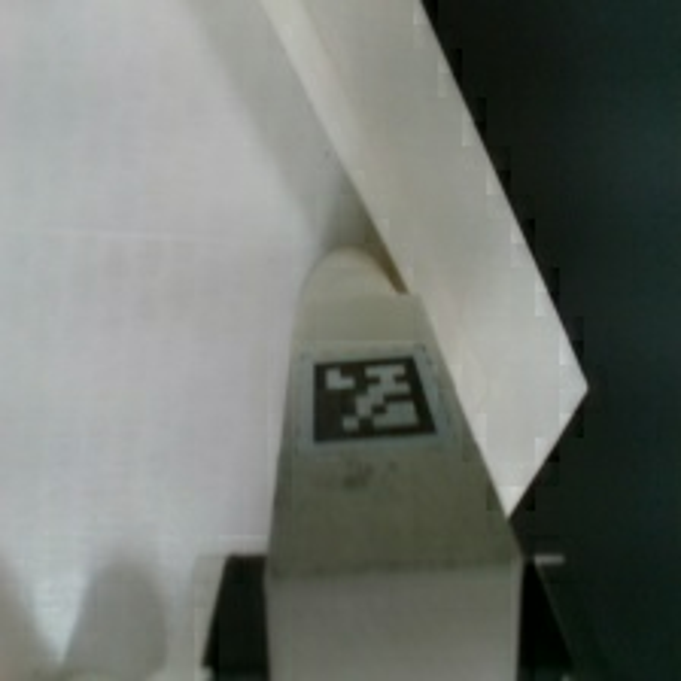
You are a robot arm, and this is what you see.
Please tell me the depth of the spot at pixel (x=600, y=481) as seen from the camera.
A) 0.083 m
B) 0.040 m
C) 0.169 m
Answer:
C
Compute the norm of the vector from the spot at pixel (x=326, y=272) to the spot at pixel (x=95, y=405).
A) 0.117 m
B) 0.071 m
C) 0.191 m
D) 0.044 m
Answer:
B
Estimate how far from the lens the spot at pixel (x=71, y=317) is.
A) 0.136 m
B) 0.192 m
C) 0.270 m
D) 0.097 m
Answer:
A
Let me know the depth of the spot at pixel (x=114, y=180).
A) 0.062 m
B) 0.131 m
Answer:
B
